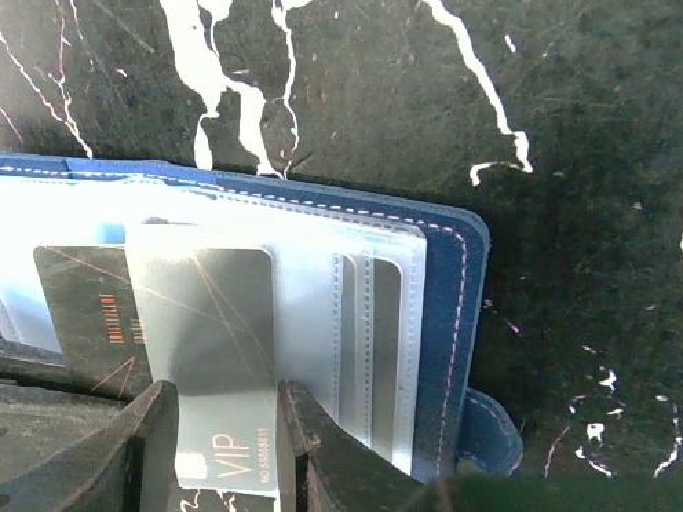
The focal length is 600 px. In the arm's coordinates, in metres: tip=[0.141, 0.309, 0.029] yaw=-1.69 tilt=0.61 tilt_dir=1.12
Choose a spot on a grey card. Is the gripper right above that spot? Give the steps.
Grey card: pixel (203, 288)
Where the gripper would land: (235, 380)
Gap right in the picture ≈ -0.007 m
Gap up in the picture ≈ 0.026 m
Picture right, in the arm's axes = (cos(yaw), sin(yaw)) = (cos(-1.69), sin(-1.69)) = (-0.119, -0.993)
Picture up, in the arm's axes = (-sin(yaw), cos(yaw)) = (0.993, -0.119)
Move = gap right × picture right + gap up × picture up = -0.007 × (-0.119, -0.993) + 0.026 × (0.993, -0.119) = (0.027, 0.004) m
Target = tip + move = (0.141, 0.309) + (0.027, 0.004) = (0.168, 0.313) m
Length of the move = √(0.027² + 0.004²) = 0.027 m
Lined up (within 0.02 m)? 0.027 ≥ 0.02, so no
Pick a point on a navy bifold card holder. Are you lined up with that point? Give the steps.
Navy bifold card holder: pixel (161, 253)
Where the gripper would land: (235, 380)
Gap right in the picture ≈ -0.017 m
Gap up in the picture ≈ 0.034 m
Picture right, in the arm's axes = (cos(yaw), sin(yaw)) = (cos(-1.69), sin(-1.69)) = (-0.119, -0.993)
Picture up, in the arm's axes = (-sin(yaw), cos(yaw)) = (0.993, -0.119)
Move = gap right × picture right + gap up × picture up = -0.017 × (-0.119, -0.993) + 0.034 × (0.993, -0.119) = (0.036, 0.013) m
Target = tip + move = (0.141, 0.309) + (0.036, 0.013) = (0.177, 0.322) m
Length of the move = √(0.036² + 0.013²) = 0.038 m
Lined up (within 0.02 m)? 0.038 ≥ 0.02, so no
